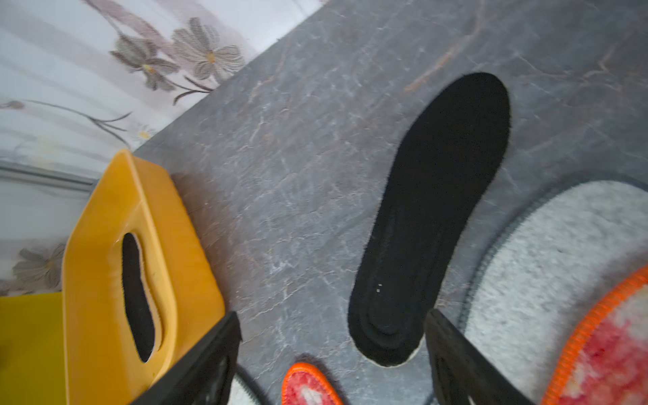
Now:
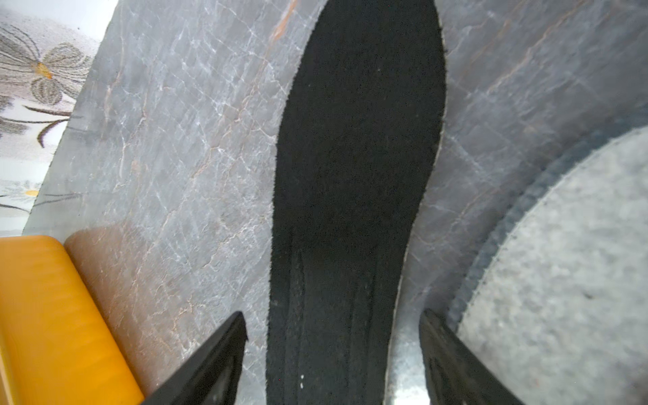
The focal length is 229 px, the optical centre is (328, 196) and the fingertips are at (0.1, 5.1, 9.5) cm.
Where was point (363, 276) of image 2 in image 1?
[437, 229]
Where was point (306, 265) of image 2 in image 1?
[399, 219]
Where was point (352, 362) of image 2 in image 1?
[419, 277]
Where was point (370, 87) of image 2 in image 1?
[466, 133]
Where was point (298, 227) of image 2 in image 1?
[399, 197]
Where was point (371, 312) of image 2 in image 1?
[438, 251]
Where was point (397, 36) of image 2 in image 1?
[486, 112]
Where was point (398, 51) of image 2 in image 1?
[484, 120]
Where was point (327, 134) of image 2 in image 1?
[434, 150]
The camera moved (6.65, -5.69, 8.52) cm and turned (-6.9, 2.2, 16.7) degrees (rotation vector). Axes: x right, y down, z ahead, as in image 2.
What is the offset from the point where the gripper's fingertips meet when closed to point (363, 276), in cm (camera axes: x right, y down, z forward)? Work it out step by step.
Match in image 1: (437, 229)
Lens distortion: small
Corrected for the turn = (437, 229) rotated by (6.9, -2.2, -16.7) degrees = (427, 171)
Parallax in y = 171 - 276 = -105 px
Pixels from centre = 171 - 196 = -25 px
Depth = (focal length * move down - pixels from centre * move ahead) / parallax = (229 * (-5.69) - (-25) * 8.52) / (-105) = (-1303.01 - (-213)) / (-105) = -1090.01 / (-105) = 10.4 cm
Right of the camera ≈ 1.6 cm
Down from the camera ≈ 3.4 cm
Offset = (right, down, depth) - fingertips = (1.6, 3.4, 10.4) - (0.1, 5.1, 9.5) = (1.5, -1.7, 0.9) cm
Between the fingers? no
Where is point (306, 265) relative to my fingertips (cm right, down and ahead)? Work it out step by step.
Match in image 1: (399, 219)
Lens distortion: small
Corrected for the turn = (399, 219) rotated by (6.9, -2.2, -16.7) degrees = (389, 172)
Parallax in y = 172 - 265 = -93 px
Pixels from centre = 172 - 196 = -24 px
Depth = (focal length * move down - pixels from centre * move ahead) / parallax = (229 * (-5.69) - (-24) * 8.52) / (-93) = (-1303.01 - (-204.48)) / (-93) = -1098.53 / (-93) = 11.8 cm
Right of the camera ≈ -1.1 cm
Down from the camera ≈ 3.3 cm
Offset = (right, down, depth) - fingertips = (-1.1, 3.3, 11.8) - (0.1, 5.1, 9.5) = (-1.2, -1.8, 2.3) cm
Between the fingers? no
